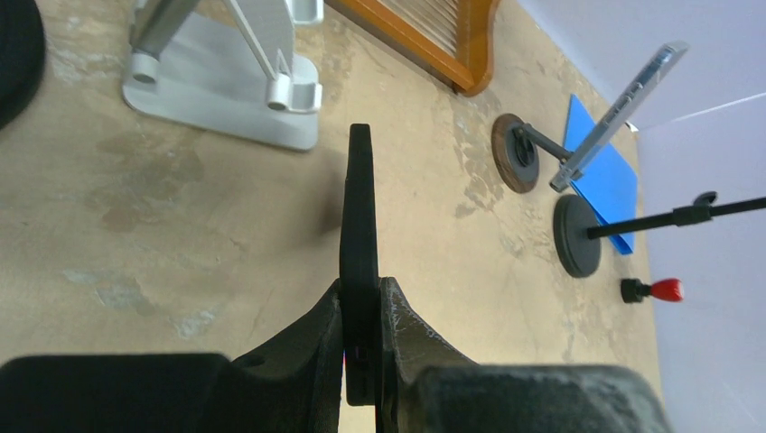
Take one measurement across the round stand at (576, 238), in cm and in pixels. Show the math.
Actual span ≈ 10.6 cm
Edges: (570, 195), (583, 277)
Span in pixels = √((583 − 570)² + (277 − 195)²) = 83 px
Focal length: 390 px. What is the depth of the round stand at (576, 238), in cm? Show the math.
Distance = focal length × actual span / span in pixels = 390 × 10.6 / 83 = 49.8 cm
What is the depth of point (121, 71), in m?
0.194
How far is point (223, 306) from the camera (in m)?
0.210
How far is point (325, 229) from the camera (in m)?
0.262
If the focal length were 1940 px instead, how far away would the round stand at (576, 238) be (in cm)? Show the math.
Distance = focal length × actual span / span in pixels = 1940 × 10.6 / 83 = 247.8 cm
